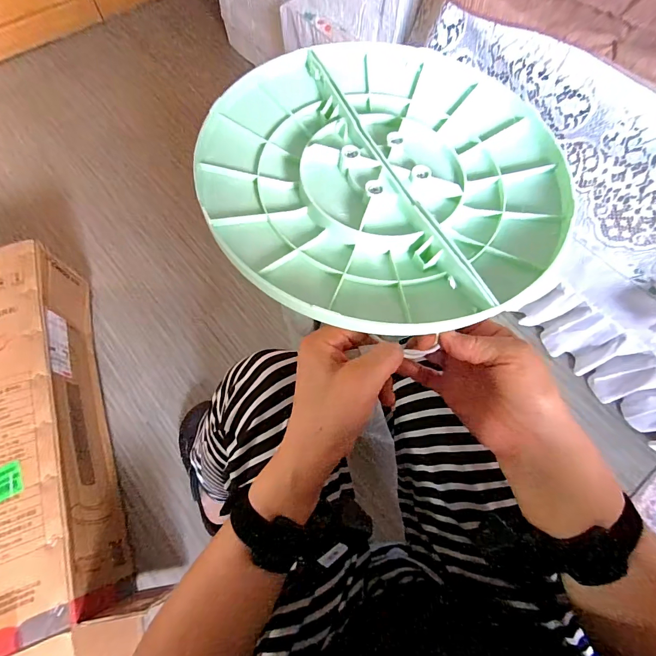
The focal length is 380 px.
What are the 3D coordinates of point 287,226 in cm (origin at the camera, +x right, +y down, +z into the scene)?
(-2.4, -6.2, 23.0)

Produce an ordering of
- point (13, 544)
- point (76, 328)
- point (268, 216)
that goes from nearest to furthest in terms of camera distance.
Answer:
point (268, 216) → point (13, 544) → point (76, 328)

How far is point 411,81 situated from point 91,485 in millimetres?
776

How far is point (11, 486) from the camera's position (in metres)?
0.576

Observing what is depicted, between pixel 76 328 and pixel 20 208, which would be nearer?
pixel 76 328

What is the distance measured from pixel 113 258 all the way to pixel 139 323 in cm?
22.2

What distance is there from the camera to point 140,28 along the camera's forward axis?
4.775ft

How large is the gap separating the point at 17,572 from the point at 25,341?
1.201ft

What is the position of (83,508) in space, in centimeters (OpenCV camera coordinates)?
(-40.5, 29.9, 62.3)

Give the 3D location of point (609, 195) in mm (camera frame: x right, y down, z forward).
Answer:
(428, -201, 573)

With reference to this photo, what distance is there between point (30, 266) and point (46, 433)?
34.1 cm

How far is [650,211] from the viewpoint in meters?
0.538

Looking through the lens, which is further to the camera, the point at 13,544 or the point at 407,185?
the point at 13,544

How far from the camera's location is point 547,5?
515 millimetres

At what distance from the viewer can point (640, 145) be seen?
1.659ft

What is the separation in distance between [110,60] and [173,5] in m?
0.337

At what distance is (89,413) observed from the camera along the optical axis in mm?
751

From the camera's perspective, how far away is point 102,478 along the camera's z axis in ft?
2.341

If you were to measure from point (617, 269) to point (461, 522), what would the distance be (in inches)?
21.91

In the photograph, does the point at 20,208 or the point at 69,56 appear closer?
the point at 20,208

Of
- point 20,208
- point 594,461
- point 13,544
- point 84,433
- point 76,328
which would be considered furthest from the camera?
point 20,208

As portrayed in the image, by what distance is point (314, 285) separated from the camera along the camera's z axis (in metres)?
0.206

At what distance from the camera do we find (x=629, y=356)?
2.470 ft
